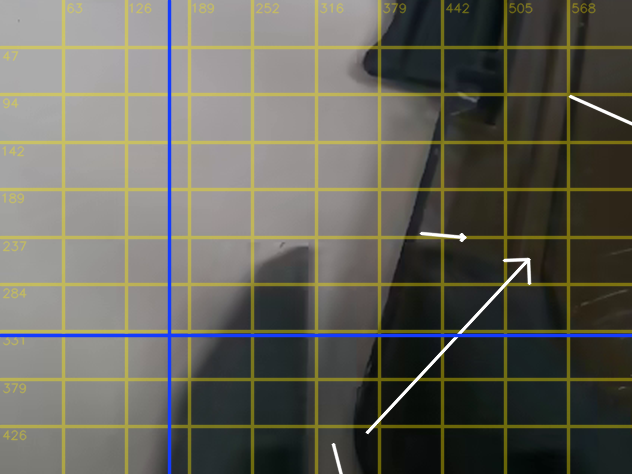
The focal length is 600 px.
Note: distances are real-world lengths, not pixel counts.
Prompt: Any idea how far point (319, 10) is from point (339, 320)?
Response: 8 cm.

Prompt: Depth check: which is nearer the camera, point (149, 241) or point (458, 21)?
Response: Point (149, 241).

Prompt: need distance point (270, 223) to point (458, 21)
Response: 7 cm.

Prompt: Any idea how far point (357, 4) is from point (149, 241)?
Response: 7 cm.

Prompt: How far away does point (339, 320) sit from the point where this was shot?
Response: 10 cm.

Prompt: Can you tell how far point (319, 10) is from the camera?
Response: 14 cm.

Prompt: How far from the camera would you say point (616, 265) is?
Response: 10 cm.

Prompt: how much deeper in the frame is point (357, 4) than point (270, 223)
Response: 3 cm.

